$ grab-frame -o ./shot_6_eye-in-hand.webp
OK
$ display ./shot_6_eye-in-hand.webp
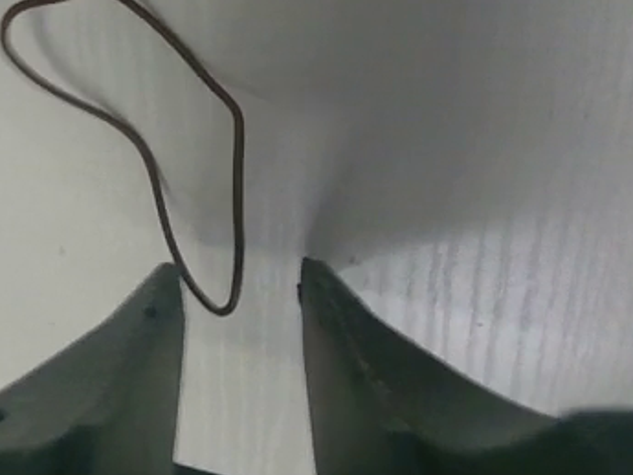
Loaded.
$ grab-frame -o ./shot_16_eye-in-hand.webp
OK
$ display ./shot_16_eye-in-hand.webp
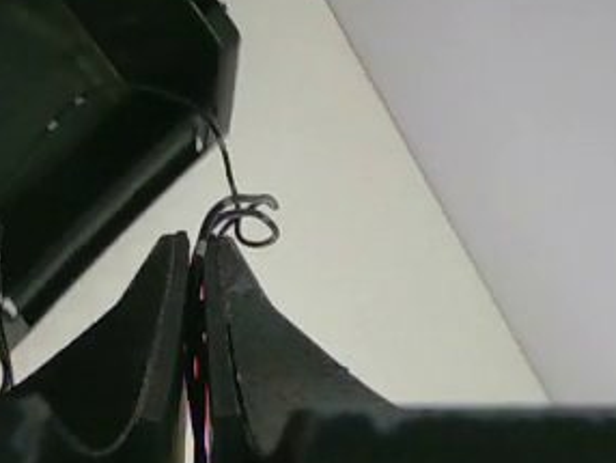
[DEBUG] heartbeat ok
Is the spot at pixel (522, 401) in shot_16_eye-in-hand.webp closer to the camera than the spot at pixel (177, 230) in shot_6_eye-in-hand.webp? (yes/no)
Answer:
No
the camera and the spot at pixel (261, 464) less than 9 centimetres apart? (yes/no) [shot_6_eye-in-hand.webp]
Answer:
No
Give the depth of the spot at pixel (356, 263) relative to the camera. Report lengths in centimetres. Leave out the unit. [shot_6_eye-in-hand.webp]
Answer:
15.2
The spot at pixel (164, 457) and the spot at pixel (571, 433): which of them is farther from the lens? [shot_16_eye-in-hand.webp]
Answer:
spot at pixel (164, 457)
